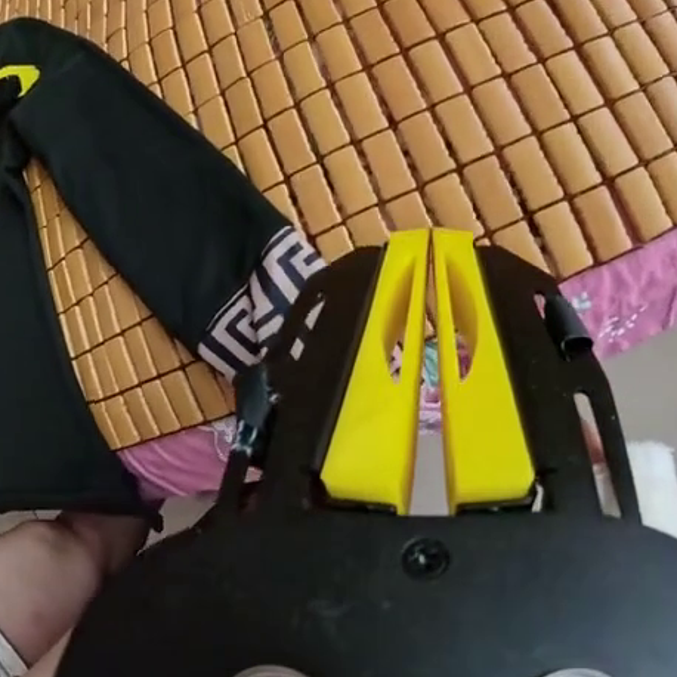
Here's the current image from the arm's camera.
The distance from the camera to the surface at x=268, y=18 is 258 millimeters.
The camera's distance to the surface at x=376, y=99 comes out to 242 millimeters.
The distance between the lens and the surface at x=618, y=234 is 209 millimeters.
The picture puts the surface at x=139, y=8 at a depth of 297 millimeters.
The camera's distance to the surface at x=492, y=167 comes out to 228 millimeters.
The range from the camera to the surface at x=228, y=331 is 304 millimeters.
